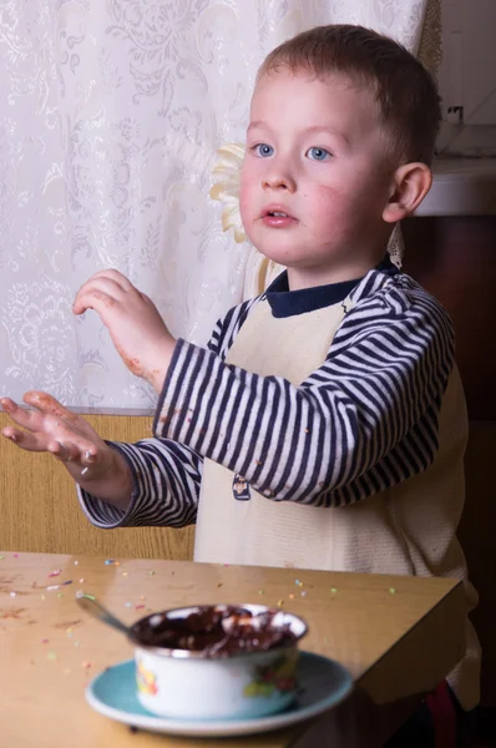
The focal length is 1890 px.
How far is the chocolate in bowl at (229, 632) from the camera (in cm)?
99.1
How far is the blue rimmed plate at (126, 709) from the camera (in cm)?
96.2
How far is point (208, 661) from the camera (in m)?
0.945
